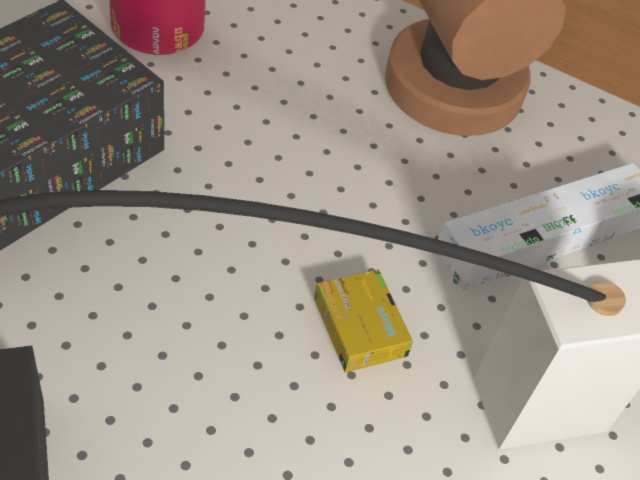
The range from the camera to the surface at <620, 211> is 32.2 inches.
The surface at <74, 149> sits 29.5 inches from the camera.
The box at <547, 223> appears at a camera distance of 31.5 inches.
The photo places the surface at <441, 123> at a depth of 35.0 inches.
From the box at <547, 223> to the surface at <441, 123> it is 5.9 inches.
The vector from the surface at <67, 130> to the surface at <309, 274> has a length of 8.6 inches.
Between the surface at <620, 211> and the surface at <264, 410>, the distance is 13.7 inches.
